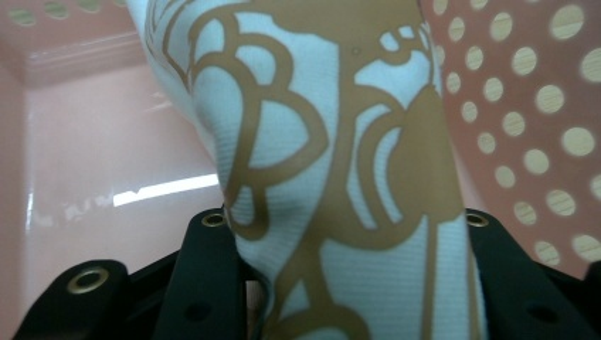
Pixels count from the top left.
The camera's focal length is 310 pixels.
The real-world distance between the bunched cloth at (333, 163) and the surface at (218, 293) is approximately 35 millimeters.
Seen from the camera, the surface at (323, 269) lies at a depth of 57 millimeters.
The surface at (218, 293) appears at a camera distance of 62 millimeters.
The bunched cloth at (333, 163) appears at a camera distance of 57 millimeters.
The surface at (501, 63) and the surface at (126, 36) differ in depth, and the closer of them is the surface at (501, 63).
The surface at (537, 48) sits 96 millimeters from the camera.
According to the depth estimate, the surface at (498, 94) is 114 millimeters from the camera.
